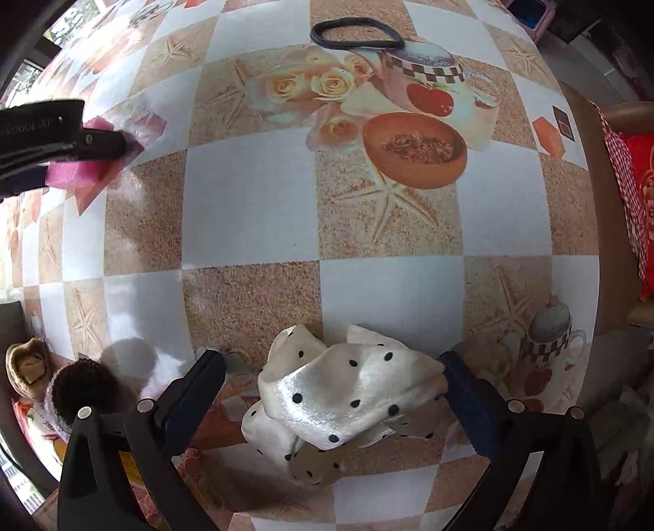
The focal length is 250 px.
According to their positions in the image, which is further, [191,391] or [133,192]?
[133,192]

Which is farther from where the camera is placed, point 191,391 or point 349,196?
point 349,196

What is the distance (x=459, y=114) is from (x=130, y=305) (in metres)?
0.203

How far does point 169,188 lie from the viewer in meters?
0.102

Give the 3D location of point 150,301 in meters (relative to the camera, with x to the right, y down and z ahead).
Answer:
(-0.093, 0.011, 0.106)

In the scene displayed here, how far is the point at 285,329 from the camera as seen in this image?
10.6 centimetres

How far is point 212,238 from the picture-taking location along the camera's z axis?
104mm

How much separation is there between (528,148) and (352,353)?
0.148m

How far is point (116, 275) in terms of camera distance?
0.106 m

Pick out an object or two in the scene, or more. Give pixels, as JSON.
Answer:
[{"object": "black hair tie", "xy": [353, 36]}]

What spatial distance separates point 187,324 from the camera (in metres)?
0.107

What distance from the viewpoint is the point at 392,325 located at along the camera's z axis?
0.106m

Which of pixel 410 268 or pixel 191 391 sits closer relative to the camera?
pixel 191 391

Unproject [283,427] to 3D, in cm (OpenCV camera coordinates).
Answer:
(-1.4, 4.4, 6.5)

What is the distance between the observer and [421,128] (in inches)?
3.89

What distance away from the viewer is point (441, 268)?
0.341ft

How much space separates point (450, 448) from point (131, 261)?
210 millimetres

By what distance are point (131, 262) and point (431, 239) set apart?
152mm
